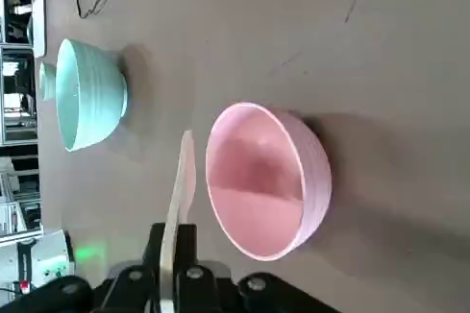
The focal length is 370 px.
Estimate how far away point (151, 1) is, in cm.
56.7
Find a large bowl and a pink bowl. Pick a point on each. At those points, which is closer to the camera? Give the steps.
Large bowl: at (90, 84), depth ≈ 58.4 cm
Pink bowl: at (267, 162), depth ≈ 32.8 cm
Depths: 32.8 < 58.4
Closer to the camera: pink bowl
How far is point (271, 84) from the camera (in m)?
0.342
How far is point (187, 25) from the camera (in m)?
0.472
